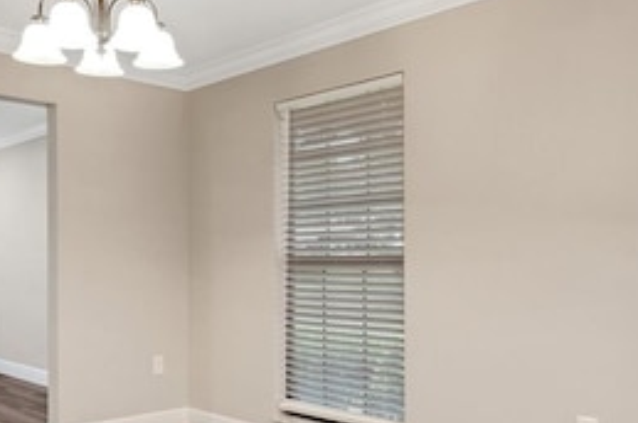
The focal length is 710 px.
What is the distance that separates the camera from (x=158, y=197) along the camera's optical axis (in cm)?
485

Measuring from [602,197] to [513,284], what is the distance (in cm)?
54

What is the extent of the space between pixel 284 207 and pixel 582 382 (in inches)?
79.4

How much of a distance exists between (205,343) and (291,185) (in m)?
1.28

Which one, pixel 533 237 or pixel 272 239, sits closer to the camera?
pixel 533 237

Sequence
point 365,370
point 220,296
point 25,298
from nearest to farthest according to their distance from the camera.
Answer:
1. point 365,370
2. point 220,296
3. point 25,298

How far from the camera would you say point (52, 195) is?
432cm

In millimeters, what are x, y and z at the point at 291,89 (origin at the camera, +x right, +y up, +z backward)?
(-184, 740, -4357)

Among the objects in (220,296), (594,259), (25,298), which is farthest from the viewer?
(25,298)

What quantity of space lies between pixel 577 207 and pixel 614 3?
84 centimetres

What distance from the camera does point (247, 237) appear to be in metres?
4.57

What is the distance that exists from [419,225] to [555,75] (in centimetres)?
94

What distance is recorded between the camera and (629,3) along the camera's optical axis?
3031 millimetres

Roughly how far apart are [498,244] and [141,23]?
1.91 metres

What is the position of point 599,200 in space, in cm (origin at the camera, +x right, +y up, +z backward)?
(113, 4, -307)

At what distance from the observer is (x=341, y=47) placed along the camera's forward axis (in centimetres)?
410

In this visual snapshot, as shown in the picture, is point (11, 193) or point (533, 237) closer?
point (533, 237)

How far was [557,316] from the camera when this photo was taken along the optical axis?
125 inches

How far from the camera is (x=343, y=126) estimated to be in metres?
4.15

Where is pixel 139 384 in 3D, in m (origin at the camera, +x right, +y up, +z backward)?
(-1.22, -1.17, -4.66)

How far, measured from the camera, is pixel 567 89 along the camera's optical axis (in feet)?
10.5

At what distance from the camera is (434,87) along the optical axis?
3640mm
